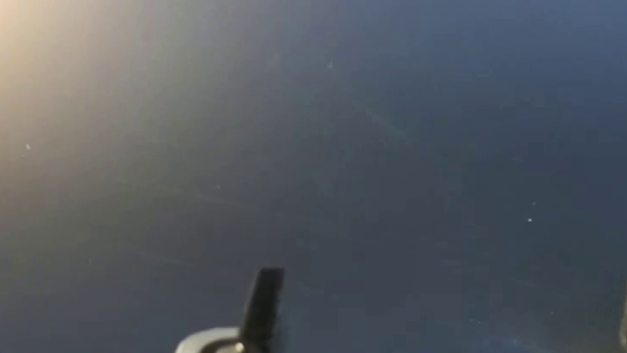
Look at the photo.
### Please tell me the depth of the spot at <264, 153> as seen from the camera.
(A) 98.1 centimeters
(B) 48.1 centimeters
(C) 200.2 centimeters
(B)

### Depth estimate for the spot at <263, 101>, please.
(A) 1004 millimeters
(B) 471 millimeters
(B)

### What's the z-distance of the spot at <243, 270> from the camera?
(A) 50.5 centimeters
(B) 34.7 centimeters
(A)

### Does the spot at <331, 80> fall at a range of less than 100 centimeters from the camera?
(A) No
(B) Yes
(B)

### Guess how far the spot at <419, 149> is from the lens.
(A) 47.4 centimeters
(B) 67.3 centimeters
(A)

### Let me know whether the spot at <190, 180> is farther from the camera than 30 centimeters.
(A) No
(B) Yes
(B)

